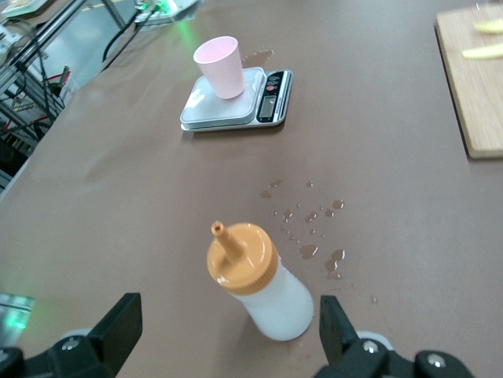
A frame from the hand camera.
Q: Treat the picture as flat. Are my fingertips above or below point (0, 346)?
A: Above.
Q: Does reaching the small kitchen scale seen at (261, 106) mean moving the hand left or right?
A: Right.
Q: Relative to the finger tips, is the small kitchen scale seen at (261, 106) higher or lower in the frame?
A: Higher.
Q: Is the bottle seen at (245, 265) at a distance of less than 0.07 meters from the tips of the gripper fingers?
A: Yes.
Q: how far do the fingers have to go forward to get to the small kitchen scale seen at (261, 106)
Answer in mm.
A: 400 millimeters.
